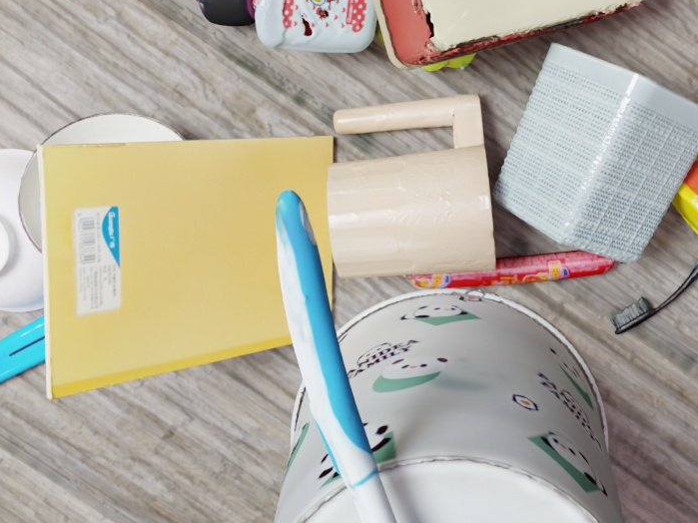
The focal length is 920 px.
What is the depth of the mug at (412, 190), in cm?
61.4
